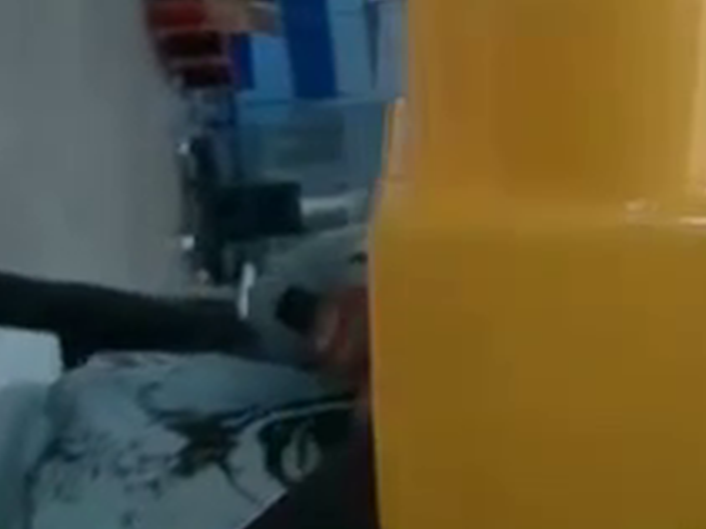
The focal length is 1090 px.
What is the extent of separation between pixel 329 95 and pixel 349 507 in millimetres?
5717

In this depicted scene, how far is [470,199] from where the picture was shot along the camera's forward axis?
2.83 inches

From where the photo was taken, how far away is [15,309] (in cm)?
131.9

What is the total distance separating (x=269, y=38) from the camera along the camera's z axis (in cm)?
559.5

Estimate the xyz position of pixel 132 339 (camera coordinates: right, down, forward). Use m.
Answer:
(-0.263, 0.092, 1.349)

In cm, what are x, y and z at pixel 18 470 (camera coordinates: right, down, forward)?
(-22.7, 14.2, 77.2)

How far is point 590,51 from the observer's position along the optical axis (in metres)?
0.068

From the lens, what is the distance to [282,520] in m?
0.080

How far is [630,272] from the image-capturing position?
7.0 cm

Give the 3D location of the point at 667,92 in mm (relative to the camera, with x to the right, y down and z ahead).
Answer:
(20, -11, 69)

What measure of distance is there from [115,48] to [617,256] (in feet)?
17.252

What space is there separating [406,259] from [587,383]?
0.049ft

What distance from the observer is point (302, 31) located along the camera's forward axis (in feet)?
18.281

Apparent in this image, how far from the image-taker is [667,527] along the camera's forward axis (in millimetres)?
76

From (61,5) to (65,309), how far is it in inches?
129.76

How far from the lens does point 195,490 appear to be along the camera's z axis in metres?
0.742

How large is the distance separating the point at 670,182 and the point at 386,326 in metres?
0.021
